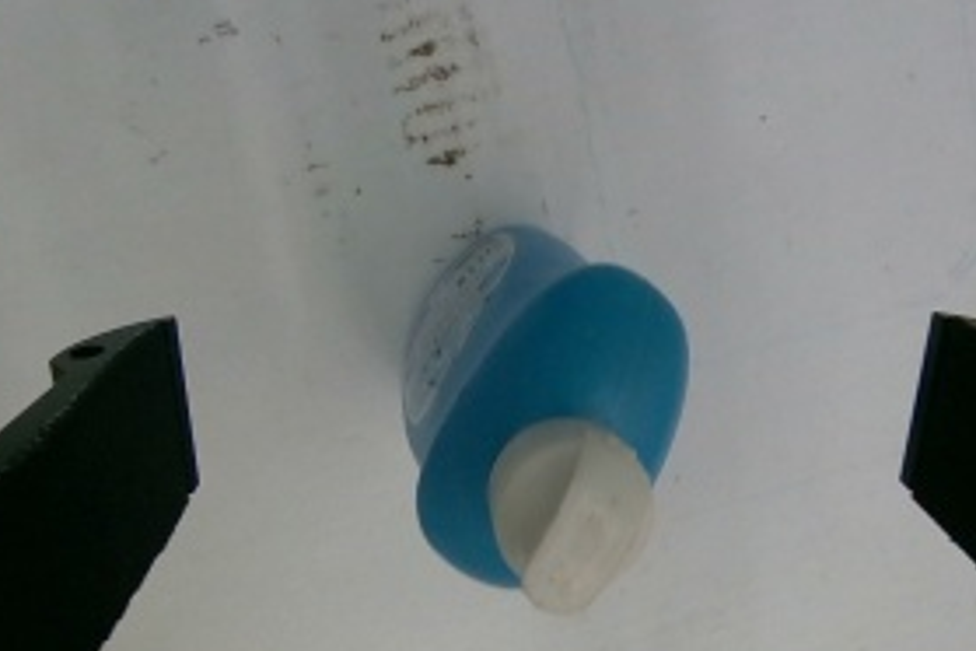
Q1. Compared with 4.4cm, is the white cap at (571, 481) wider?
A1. No

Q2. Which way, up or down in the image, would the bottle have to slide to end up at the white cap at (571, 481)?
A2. Down

